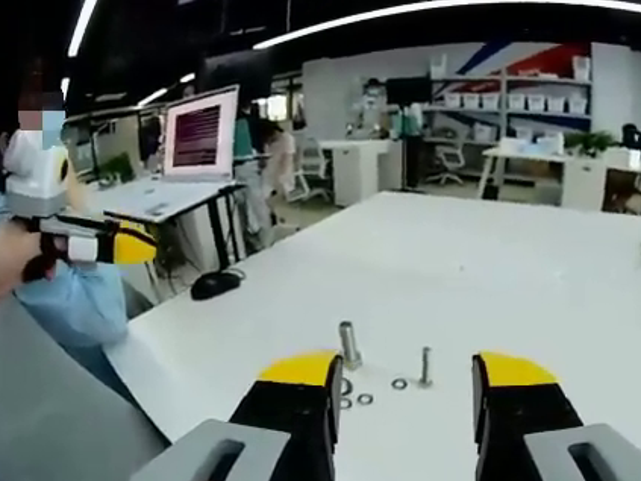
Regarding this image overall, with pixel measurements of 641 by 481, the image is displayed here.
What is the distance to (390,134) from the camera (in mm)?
4389

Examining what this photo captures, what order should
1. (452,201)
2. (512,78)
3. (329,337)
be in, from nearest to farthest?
(329,337) → (452,201) → (512,78)

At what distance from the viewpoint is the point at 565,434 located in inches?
1.78

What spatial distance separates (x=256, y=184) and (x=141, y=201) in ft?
5.71

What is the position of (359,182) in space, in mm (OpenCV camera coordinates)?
(463, -684, 3738)

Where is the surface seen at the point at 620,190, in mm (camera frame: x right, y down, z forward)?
(3249, -499, 2324)

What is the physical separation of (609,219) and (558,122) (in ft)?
15.06

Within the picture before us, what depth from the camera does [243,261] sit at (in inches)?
31.06

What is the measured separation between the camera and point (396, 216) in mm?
1021

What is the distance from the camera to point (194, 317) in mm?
563

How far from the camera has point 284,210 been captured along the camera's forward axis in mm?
4018

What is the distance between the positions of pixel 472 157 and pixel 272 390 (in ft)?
18.38

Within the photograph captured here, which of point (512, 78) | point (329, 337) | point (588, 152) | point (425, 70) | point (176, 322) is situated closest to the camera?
point (329, 337)

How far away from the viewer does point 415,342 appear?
440 millimetres

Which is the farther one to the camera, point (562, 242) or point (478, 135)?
point (478, 135)

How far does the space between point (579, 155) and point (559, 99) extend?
223.1cm

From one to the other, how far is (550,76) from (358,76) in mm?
3675

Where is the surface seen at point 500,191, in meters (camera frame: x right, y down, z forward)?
(2.396, -0.638, 3.754)

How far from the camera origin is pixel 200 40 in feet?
2.15

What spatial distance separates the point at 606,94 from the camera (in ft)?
10.34

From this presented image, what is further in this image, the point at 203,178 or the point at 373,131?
the point at 373,131

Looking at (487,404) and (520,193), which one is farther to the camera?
(520,193)

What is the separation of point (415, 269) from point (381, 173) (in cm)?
368.9
